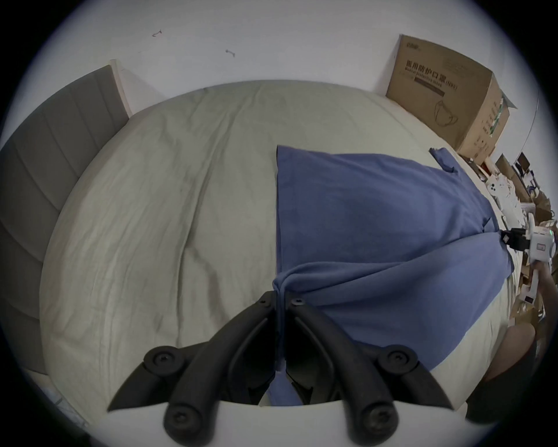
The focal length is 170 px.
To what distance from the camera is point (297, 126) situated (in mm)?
290

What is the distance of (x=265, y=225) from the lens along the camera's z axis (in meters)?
0.168

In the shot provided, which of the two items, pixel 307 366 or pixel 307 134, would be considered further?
pixel 307 134

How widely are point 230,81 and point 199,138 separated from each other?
0.635m

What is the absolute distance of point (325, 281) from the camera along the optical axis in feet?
0.433

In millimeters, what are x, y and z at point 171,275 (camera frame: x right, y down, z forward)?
(-106, 51, 136)

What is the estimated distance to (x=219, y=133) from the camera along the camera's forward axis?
274mm

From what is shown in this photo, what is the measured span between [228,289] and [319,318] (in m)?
0.089

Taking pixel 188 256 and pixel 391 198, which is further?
pixel 391 198

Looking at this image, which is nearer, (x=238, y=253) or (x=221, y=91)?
(x=238, y=253)

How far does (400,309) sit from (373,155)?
23.4 cm

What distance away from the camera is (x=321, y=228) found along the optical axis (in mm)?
165

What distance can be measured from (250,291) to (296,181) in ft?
0.451

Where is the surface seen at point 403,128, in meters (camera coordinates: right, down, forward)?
(0.392, -0.301, 0.367)

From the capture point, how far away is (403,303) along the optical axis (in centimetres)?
11.8

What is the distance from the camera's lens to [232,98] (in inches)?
16.17

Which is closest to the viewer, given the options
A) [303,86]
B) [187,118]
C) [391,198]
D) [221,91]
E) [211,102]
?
[391,198]

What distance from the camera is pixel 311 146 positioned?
0.249 metres

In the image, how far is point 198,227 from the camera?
0.542 ft

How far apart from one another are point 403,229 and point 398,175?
10.8 cm

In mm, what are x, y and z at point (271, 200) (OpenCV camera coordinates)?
(-9, -26, 186)

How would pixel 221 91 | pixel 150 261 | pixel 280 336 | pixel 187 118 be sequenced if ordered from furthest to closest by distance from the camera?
pixel 221 91, pixel 187 118, pixel 150 261, pixel 280 336

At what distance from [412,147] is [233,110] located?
46.5cm
